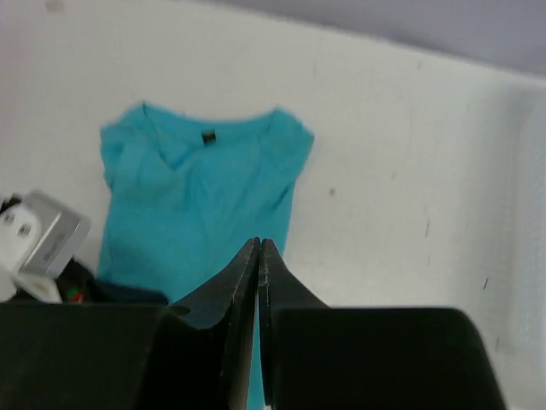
**distance camera the spot at <305, 176>
[mm] Spell it out.**
four hundred twenty-three millimetres

**Which has the larger distance to the camera, the spot at <272, 257> or the spot at <409, 74>?**
the spot at <409, 74>

**What's the distance to the spot at <157, 271> from the camera position, in mm? Spell it out.**
three hundred ninety-two millimetres

**distance camera the spot at <424, 2>
[mm] Spell it out.**
three hundred eighty-three millimetres

